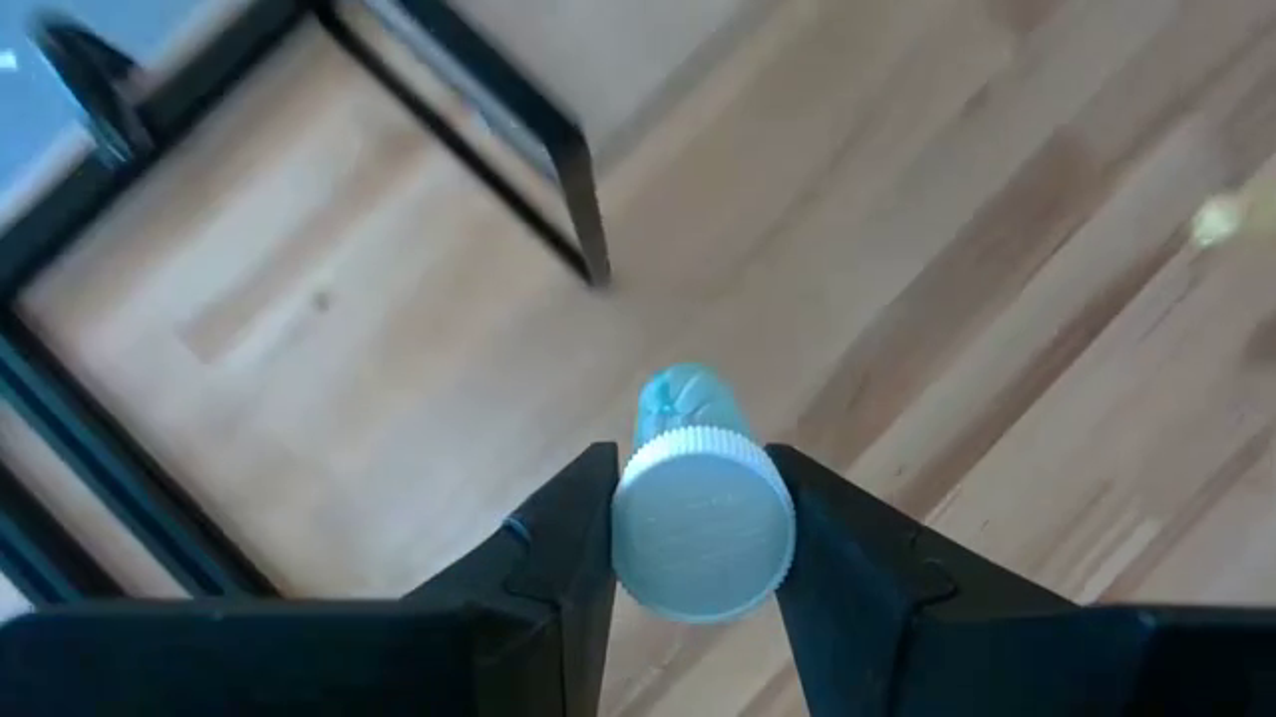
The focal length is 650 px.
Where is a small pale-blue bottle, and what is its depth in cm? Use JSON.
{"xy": [694, 506], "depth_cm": 8.6}
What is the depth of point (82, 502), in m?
0.32
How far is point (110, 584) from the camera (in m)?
0.31
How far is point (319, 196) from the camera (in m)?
0.33
